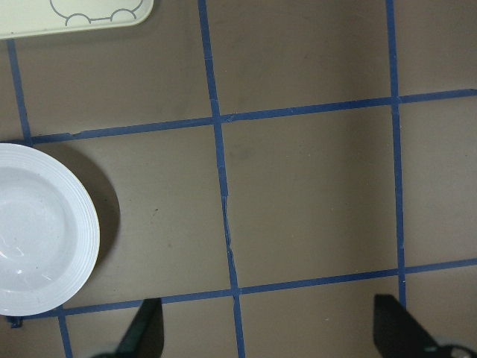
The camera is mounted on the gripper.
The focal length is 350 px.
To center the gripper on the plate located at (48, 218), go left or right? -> left
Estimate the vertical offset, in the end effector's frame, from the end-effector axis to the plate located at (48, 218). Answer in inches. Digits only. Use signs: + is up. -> -1.1
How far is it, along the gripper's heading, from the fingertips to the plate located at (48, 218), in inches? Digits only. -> 11.7
